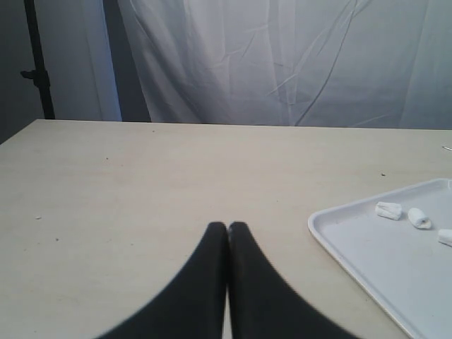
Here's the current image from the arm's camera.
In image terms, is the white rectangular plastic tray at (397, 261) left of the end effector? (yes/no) no
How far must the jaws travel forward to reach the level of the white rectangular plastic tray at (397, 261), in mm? 202
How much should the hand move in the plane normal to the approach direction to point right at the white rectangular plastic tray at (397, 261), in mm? right: 179, then down: 162
